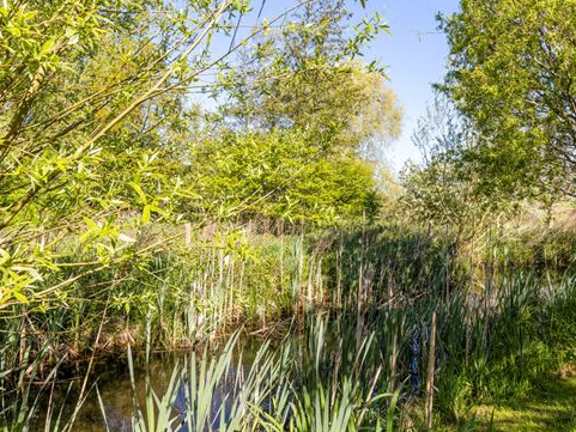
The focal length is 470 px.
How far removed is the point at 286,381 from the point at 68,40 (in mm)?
2434

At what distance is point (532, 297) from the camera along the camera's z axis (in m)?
6.16

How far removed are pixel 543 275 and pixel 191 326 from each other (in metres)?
9.49

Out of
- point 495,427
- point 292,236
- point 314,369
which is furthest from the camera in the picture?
point 292,236

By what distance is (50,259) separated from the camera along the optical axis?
208 centimetres

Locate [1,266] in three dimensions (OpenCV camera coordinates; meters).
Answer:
(-0.91, 0.16, 1.56)

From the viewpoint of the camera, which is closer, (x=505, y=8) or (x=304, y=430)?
(x=304, y=430)

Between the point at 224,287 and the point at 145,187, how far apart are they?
4523mm

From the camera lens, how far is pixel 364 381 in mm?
3716

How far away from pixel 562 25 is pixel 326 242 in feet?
20.6

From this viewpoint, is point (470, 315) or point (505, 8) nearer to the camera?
point (470, 315)

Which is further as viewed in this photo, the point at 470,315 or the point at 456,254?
the point at 456,254

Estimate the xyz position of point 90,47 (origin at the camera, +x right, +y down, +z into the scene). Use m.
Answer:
(-1.02, -0.88, 2.56)

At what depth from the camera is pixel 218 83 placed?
2634 millimetres

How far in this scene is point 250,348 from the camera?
7.42 metres

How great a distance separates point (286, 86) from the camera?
10.5ft

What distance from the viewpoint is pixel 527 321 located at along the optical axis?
580 cm

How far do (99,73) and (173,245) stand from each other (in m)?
2.25

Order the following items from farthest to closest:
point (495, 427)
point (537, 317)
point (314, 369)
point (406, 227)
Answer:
point (406, 227) > point (537, 317) > point (495, 427) > point (314, 369)

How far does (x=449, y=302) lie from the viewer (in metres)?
5.26

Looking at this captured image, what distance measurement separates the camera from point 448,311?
16.9 ft

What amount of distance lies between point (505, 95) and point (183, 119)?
5.06 meters

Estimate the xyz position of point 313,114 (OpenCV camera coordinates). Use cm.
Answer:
(128, -495, 2303)
